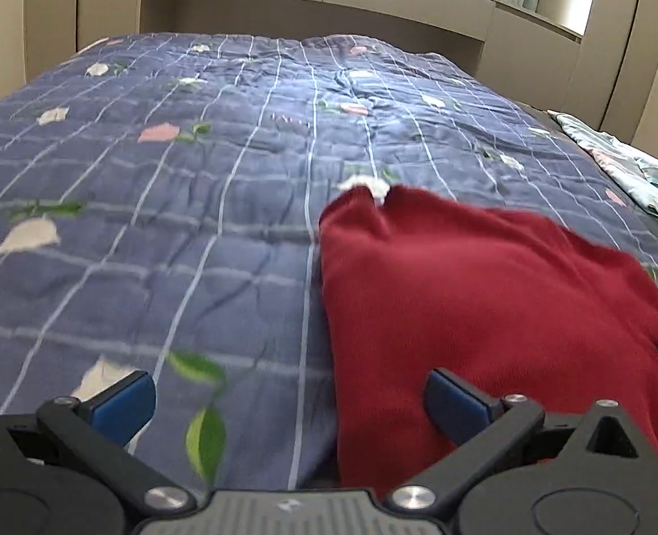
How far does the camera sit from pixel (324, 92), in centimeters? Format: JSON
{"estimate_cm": 63.3}

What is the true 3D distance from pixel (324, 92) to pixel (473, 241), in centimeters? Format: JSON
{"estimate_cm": 47.8}

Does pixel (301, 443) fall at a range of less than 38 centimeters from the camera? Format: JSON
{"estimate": true}

